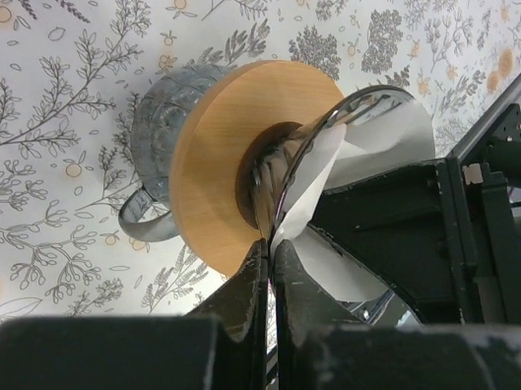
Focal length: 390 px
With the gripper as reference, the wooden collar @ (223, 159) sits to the left.
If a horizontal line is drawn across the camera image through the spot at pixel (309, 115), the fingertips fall below it.
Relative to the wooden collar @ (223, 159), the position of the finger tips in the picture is lower.
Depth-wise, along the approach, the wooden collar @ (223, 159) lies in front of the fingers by 4.5 centimeters.
